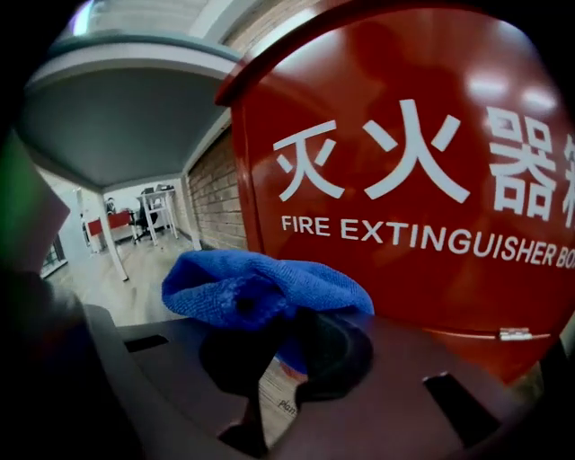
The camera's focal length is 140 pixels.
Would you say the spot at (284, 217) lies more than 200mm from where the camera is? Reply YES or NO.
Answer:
NO
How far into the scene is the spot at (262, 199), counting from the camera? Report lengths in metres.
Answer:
I'd estimate 0.104m.
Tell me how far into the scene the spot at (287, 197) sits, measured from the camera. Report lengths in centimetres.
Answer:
Roughly 8.7cm from the viewpoint.
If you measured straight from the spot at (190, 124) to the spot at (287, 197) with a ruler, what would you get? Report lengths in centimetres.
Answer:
Close to 59.9cm.
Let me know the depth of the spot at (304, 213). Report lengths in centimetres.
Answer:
The depth is 8.2cm.
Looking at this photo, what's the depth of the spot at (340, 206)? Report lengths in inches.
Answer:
Estimated at 2.6in.
